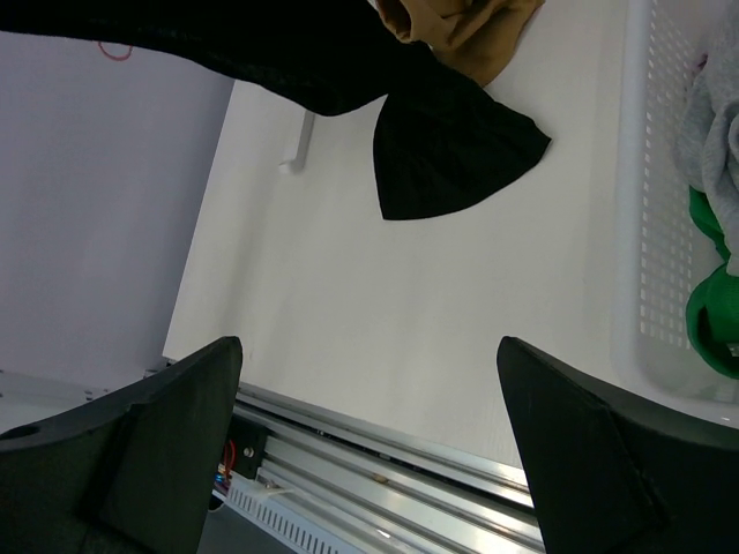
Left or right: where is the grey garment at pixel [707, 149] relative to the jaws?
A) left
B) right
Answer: B
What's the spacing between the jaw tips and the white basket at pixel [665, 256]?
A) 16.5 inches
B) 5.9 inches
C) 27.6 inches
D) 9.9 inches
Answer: D
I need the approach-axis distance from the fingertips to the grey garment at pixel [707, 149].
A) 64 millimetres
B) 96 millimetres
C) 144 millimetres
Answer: C
